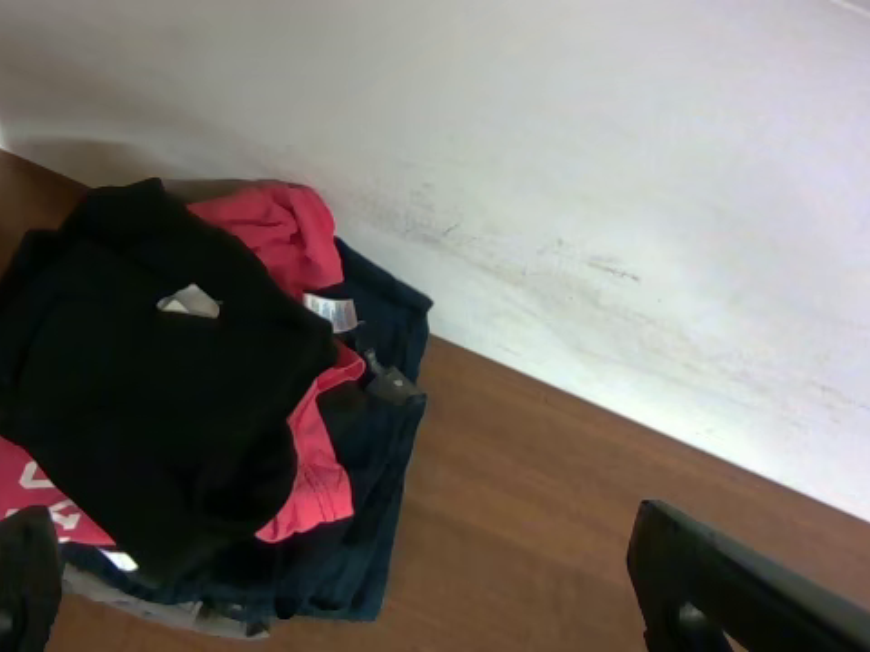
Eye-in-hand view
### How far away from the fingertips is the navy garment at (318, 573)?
approximately 30.6 cm

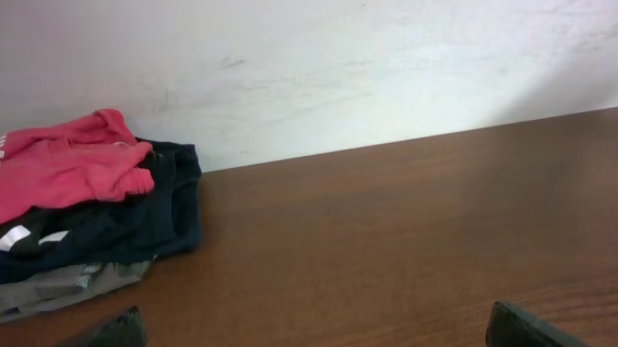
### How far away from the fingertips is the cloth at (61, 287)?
approximately 36.5 cm

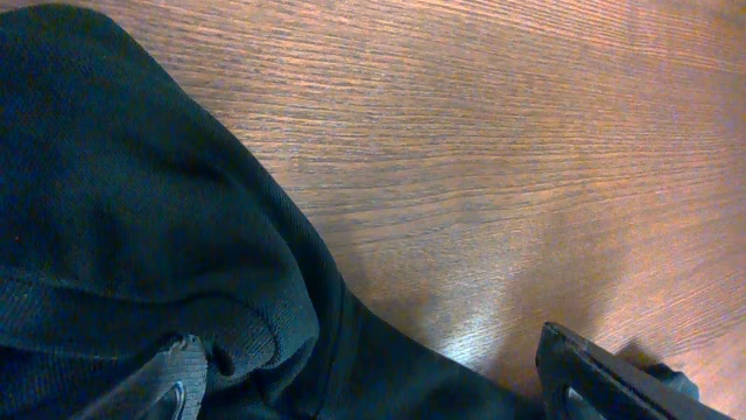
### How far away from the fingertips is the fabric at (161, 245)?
approximately 6.8 cm

